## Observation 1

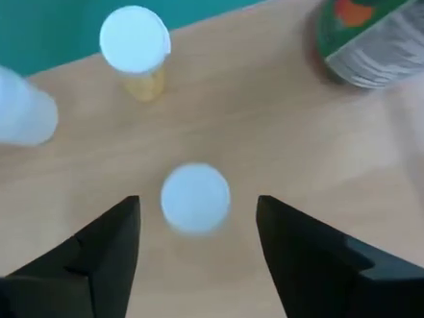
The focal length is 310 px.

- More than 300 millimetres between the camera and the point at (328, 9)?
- nope
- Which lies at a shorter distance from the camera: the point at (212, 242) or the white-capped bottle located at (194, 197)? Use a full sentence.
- Depth-wise, of the point at (212, 242) and the white-capped bottle located at (194, 197), the nearer is the white-capped bottle located at (194, 197).
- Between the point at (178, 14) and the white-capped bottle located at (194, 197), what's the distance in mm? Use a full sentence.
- From the point at (178, 14) to the white-capped bottle located at (194, 197) it is 126 millimetres.
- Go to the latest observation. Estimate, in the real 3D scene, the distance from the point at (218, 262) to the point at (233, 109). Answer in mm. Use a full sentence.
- The distance from the point at (218, 262) to the point at (233, 109) is 87 millimetres.
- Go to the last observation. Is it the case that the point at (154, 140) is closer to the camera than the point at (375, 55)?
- nope
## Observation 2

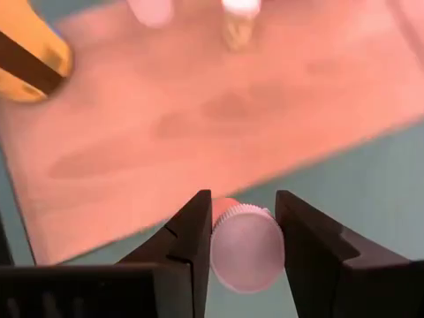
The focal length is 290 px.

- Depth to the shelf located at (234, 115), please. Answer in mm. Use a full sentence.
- Along the camera's viewing axis, the shelf located at (234, 115) is 236 millimetres out.
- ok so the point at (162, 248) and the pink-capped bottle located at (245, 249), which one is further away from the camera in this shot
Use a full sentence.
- Of the pair the point at (162, 248) and the pink-capped bottle located at (245, 249), the one farther out is the pink-capped bottle located at (245, 249).
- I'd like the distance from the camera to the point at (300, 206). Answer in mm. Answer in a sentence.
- The camera's distance to the point at (300, 206) comes out to 90 millimetres.
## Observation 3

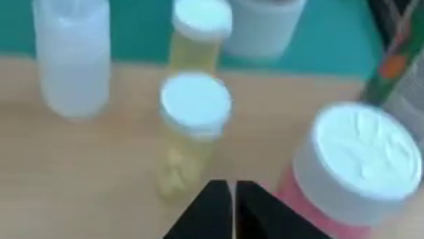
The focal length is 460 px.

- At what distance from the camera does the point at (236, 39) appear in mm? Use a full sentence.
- In camera coordinates, the point at (236, 39) has a depth of 470 millimetres.
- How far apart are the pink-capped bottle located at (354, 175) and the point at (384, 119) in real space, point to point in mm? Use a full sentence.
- The distance from the pink-capped bottle located at (354, 175) to the point at (384, 119) is 29 millimetres.
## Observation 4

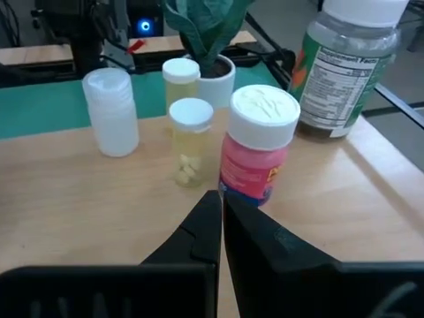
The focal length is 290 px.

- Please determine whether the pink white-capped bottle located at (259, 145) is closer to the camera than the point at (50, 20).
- yep
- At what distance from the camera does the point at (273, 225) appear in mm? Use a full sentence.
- In this image, the depth of the point at (273, 225) is roughly 78 millimetres.
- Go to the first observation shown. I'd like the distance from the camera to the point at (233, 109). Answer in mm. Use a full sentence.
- From the lens, the point at (233, 109) is about 184 millimetres away.
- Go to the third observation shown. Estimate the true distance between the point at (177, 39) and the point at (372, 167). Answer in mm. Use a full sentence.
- Going straight from the point at (177, 39) to the point at (372, 167) covers 104 millimetres.
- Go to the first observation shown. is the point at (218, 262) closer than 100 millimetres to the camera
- nope
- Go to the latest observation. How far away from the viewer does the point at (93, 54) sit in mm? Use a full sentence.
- The camera sees the point at (93, 54) at a depth of 516 millimetres.
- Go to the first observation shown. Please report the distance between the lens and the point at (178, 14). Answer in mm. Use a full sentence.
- Relative to the camera, the point at (178, 14) sits at a depth of 188 millimetres.
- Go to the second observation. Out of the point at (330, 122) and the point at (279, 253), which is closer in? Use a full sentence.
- Between the point at (330, 122) and the point at (279, 253), the one more in the foreground is the point at (279, 253).
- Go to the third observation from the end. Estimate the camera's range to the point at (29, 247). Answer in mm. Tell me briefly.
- The depth at the point at (29, 247) is 230 millimetres.
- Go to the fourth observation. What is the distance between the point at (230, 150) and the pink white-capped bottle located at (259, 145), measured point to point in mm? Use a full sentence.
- Taking depth into account, the point at (230, 150) and the pink white-capped bottle located at (259, 145) are 20 millimetres apart.
